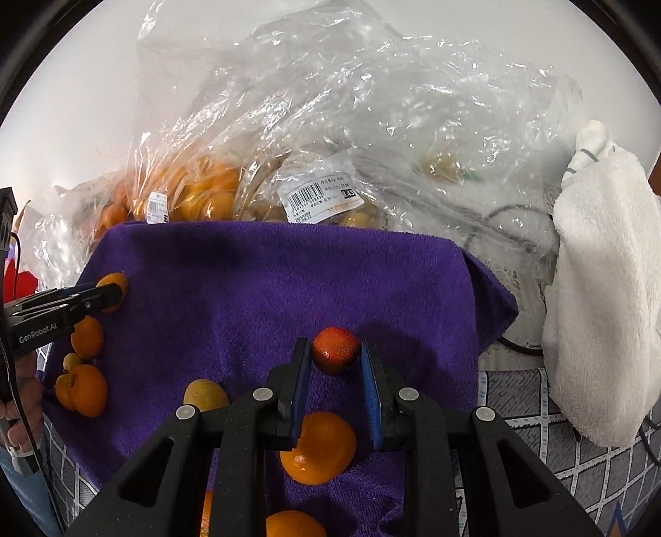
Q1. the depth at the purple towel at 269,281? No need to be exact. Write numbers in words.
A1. One hundred sixty-one millimetres.

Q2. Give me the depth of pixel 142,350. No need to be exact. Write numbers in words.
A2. One hundred forty-seven millimetres.

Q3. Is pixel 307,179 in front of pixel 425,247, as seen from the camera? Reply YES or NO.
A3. NO.

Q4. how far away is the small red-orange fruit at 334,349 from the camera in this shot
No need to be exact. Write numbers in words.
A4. One hundred nine millimetres.

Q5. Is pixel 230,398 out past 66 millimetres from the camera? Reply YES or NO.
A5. YES.

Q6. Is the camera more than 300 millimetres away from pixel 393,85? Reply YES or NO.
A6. NO.

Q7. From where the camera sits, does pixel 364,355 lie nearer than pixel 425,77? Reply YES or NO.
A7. YES.

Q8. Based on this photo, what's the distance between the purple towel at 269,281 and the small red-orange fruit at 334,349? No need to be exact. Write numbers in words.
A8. Seventy-four millimetres.

